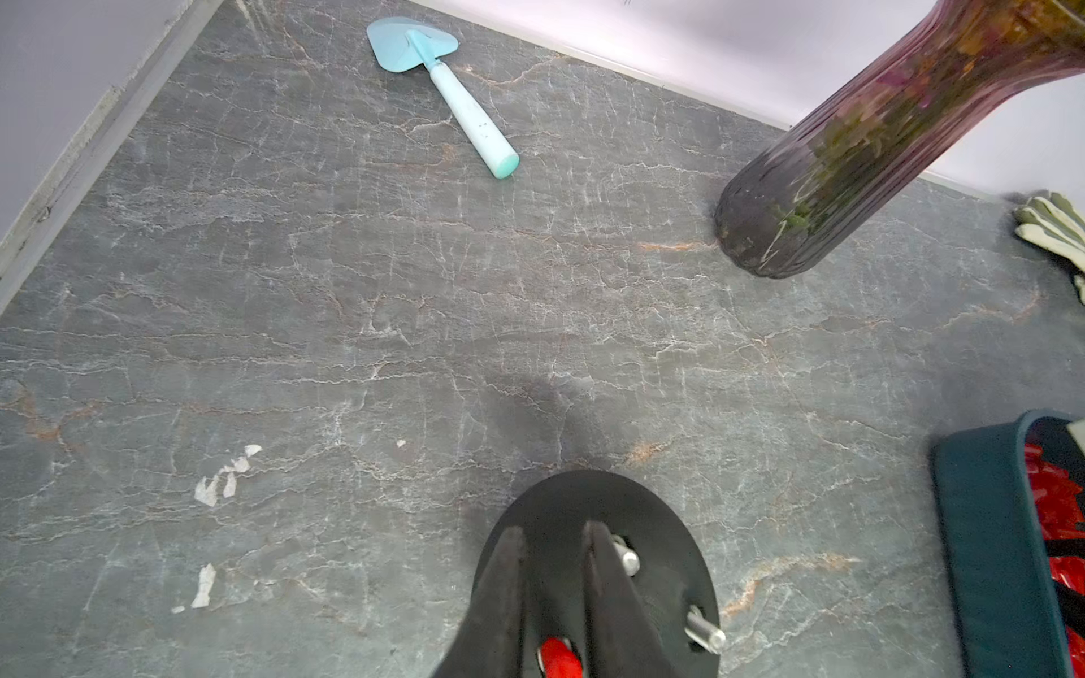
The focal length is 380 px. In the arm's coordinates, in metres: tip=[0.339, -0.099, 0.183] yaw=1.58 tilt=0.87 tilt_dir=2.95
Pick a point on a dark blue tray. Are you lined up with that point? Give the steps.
Dark blue tray: pixel (1000, 573)
Where the gripper would land if lowered vertically: (488, 517)
Error right in the picture ≈ 0.354 m
Error up in the picture ≈ -0.036 m
Picture right, in the arm's axes = (cos(yaw), sin(yaw)) = (cos(1.58), sin(1.58)) = (-0.009, 1.000)
Picture up, in the arm's axes = (-sin(yaw), cos(yaw)) = (-1.000, -0.009)
Move = error right × picture right + error up × picture up = 0.354 × (-0.009, 1.000) + (-0.036) × (-1.000, -0.009) = (0.033, 0.354) m
Target = tip + move = (0.339, -0.099) + (0.033, 0.354) = (0.372, 0.255) m
Distance to move = √(0.033² + 0.354²) = 0.356 m
Lined up (within 0.02 m)? 0.356 ≥ 0.02, so no
